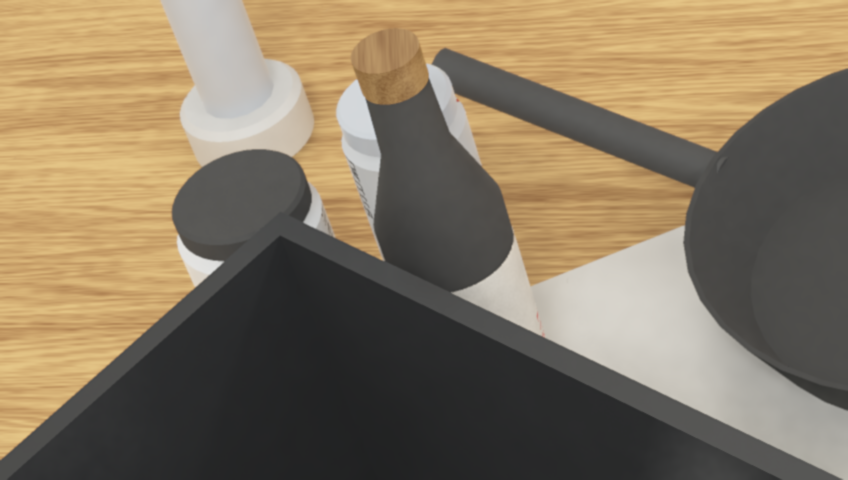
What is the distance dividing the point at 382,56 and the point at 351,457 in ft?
0.703

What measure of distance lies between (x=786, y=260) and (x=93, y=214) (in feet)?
1.358

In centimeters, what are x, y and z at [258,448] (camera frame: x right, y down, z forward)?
(-7.4, 9.4, 96.5)

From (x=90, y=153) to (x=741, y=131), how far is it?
415 millimetres

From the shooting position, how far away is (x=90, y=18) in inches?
55.26

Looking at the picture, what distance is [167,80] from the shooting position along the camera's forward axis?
4.368 feet

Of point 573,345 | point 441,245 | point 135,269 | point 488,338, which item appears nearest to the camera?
point 488,338

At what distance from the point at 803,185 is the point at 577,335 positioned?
0.144m

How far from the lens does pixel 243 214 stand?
3.377 feet

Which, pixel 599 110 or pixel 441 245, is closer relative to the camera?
pixel 441 245

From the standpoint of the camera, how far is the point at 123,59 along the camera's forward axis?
1360mm

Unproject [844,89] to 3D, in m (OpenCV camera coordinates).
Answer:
(0.217, -0.078, 1.110)

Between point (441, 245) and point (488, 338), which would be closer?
point (488, 338)

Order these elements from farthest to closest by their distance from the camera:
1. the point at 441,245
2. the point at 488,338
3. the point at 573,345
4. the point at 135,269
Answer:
the point at 135,269, the point at 573,345, the point at 441,245, the point at 488,338

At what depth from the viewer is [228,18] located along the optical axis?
1187 mm

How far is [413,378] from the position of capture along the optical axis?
3.047ft

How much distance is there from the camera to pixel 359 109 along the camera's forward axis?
100.7 centimetres

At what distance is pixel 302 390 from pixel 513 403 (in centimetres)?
13.4

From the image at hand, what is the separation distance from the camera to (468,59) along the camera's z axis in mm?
1150

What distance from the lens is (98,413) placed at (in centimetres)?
88.5

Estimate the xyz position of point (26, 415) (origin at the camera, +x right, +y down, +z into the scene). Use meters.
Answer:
(-0.211, 0.093, 1.140)

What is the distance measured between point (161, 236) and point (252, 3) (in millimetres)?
214
